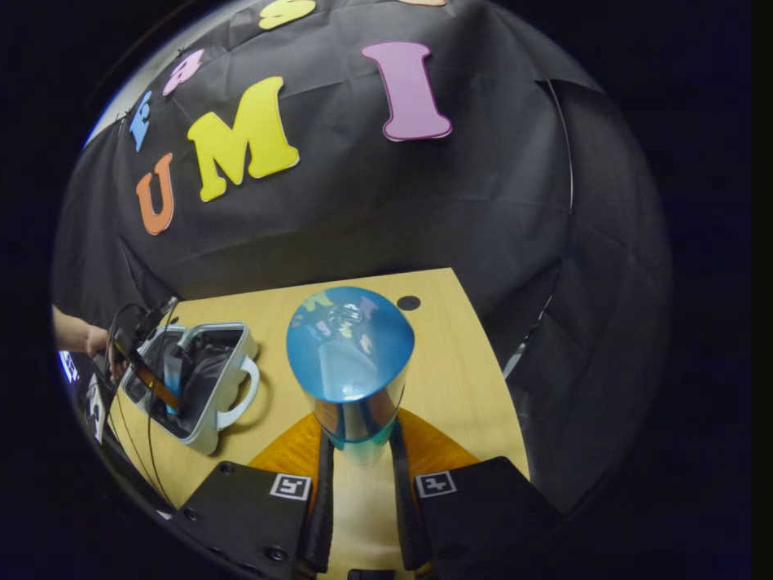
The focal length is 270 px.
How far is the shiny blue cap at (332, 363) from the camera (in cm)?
7.7
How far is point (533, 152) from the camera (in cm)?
49.6
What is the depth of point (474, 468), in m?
0.08
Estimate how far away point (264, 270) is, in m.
0.81
